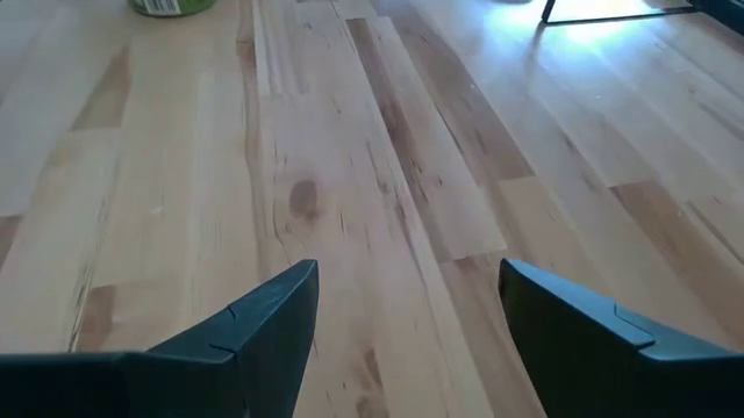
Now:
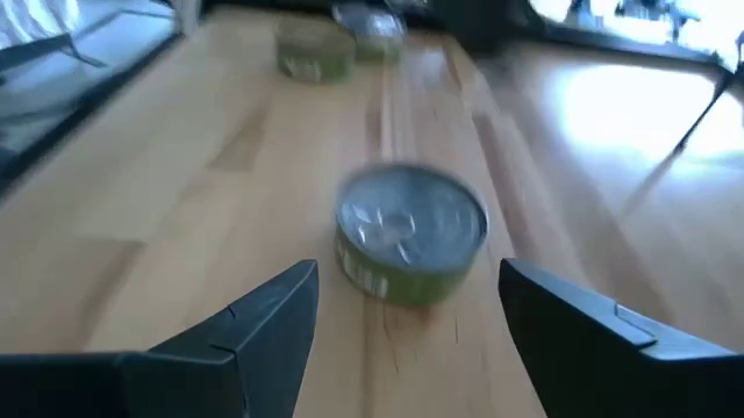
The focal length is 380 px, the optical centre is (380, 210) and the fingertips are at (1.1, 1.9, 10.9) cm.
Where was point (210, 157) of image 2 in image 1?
[73, 116]
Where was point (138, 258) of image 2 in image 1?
[19, 233]
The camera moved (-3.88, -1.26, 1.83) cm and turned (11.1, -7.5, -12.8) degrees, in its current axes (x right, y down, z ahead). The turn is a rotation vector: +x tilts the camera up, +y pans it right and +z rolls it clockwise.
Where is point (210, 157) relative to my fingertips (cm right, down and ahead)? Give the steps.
In image 1: (73, 116)
Lens distortion: small, but the shift is too small to rely on once the turn is undone
Estimated depth: about 27.6 cm
Right of the camera = (x - centre x) * depth / focal length = (210 - 380) * 27.6 / 380 = -12.3 cm
Down from the camera = (y - centre y) * depth / focal length = (157 - 210) * 27.6 / 380 = -3.8 cm
From the fingertips = (right, down, depth) - fingertips = (-12.3, -3.8, 27.6) - (1.1, 1.9, 10.9) = (-13.4, -5.7, 16.7) cm
Would the fingertips close on that exact spot? no
